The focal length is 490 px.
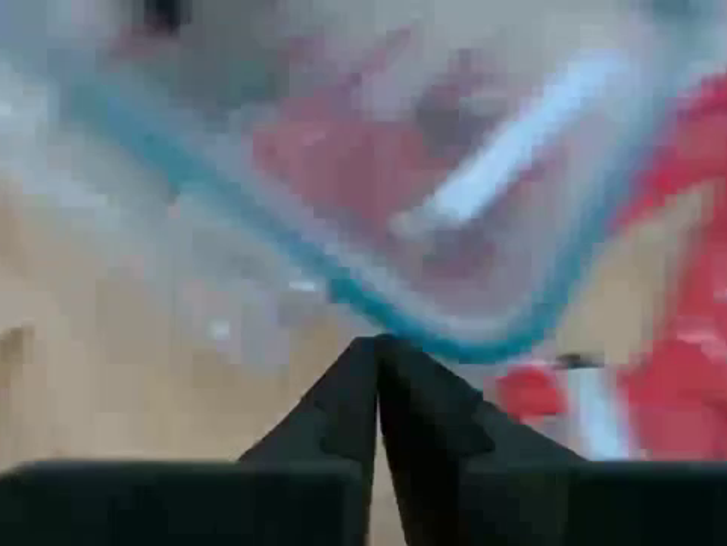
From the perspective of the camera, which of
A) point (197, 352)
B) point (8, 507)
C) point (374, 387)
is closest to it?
point (8, 507)

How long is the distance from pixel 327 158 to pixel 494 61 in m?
0.122

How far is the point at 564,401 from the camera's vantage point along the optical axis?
191 millimetres

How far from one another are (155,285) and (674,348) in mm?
213

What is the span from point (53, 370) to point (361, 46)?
220mm

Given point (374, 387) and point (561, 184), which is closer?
point (374, 387)

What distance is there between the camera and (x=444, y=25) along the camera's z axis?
290 mm

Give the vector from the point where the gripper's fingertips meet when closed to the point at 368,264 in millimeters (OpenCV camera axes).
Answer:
(-3, -22, 98)

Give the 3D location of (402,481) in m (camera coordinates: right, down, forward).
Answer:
(0.007, 0.037, 0.087)

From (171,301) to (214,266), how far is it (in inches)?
0.86

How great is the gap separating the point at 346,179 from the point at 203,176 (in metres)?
0.064

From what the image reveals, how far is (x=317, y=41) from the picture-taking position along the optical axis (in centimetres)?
26.8

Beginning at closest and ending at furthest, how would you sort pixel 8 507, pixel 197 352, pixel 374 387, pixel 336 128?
pixel 8 507 < pixel 374 387 < pixel 197 352 < pixel 336 128

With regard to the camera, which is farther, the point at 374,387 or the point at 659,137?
the point at 659,137

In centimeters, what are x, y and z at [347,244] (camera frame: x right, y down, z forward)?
(-0.7, -1.2, 21.1)

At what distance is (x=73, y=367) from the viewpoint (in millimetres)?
170

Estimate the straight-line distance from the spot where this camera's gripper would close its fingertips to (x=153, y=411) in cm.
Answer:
10.1

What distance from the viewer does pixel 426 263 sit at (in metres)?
0.212

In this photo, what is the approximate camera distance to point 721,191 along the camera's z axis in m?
0.256

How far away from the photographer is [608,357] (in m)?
0.203

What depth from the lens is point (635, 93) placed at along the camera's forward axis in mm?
283

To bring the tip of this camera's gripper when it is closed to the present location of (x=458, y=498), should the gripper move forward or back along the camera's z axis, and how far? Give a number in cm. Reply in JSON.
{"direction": "back", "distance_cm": 4.9}

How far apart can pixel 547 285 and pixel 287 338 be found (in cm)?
11.4

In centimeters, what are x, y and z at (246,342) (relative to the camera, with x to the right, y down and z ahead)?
(-4.5, 2.6, 18.4)

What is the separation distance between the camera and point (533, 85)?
0.276m

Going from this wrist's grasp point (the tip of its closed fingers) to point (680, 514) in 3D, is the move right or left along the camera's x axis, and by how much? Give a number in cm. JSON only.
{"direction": "right", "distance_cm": 1.8}

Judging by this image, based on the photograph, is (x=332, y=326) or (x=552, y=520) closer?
(x=552, y=520)
